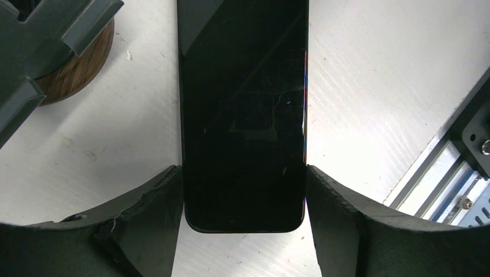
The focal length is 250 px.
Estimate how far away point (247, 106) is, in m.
0.141
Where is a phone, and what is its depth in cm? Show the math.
Pixel: (244, 36)
Edge pixels: (181, 116), (305, 116)
Size in pixels = 305 − 181 = 124 px
Physical size ≈ 7.1 cm
Depth = focal length × physical size / size in pixels = 250 × 7.1 / 124 = 14.3 cm
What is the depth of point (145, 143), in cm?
14.6
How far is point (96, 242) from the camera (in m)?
0.062
